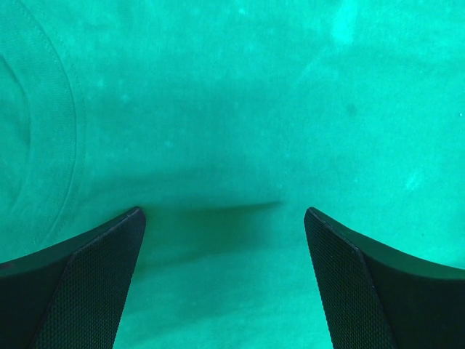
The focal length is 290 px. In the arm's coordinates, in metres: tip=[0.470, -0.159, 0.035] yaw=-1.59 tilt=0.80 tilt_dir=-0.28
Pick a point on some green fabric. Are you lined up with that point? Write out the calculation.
Green fabric: pixel (221, 116)
Going straight down, the gripper lands at: (216, 208)
Offset right in the image ~ 0.002 m
Offset up in the image ~ 0.051 m
Image right, in the arm's axes = (cos(yaw), sin(yaw)) = (cos(-1.59), sin(-1.59)) = (-0.019, -1.000)
Image up, in the arm's axes = (-sin(yaw), cos(yaw)) = (1.000, -0.019)
Move = offset right * image right + offset up * image up = 0.002 * (-0.019, -1.000) + 0.051 * (1.000, -0.019) = (0.051, -0.003) m
Target = tip + move = (0.470, -0.159) + (0.051, -0.003) = (0.521, -0.162) m
Length of the move = sqrt(0.051**2 + (-0.003)**2) = 0.051 m
Lined up (within 0.02 m)? 0.051 >= 0.02, so no
